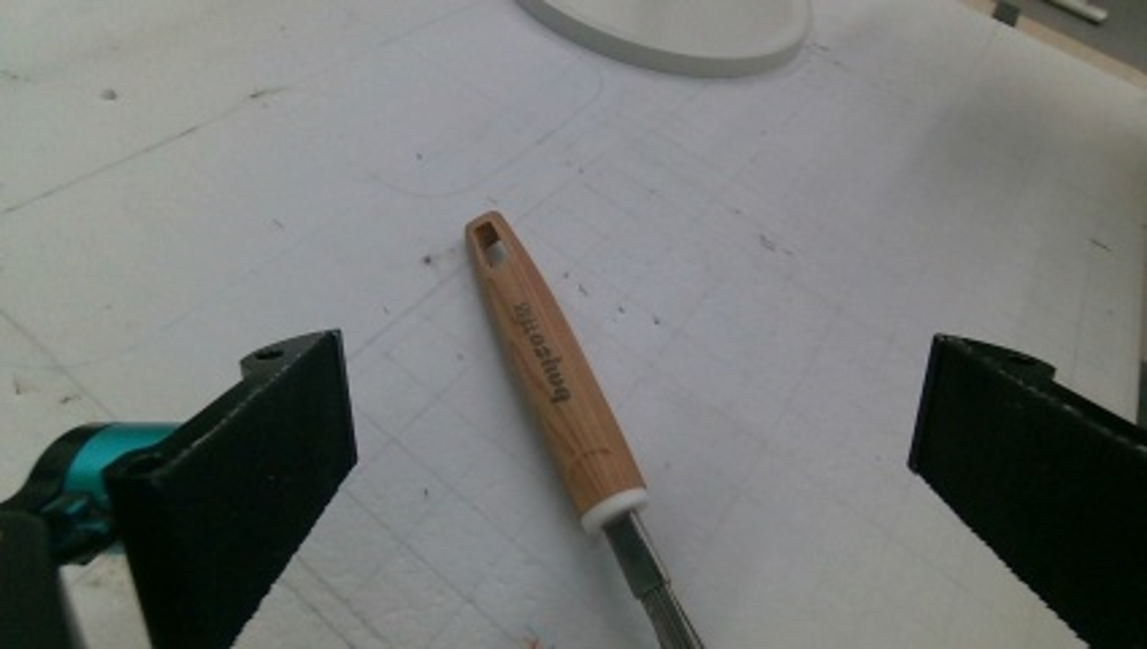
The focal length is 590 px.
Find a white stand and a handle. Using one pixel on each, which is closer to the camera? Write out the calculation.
White stand: pixel (683, 36), depth ≈ 33.0 cm
Handle: pixel (588, 444), depth ≈ 16.6 cm
Compare the depths: 16.6 < 33.0
Closer: handle
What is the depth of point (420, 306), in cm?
20.8
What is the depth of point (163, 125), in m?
0.235
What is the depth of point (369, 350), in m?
0.195
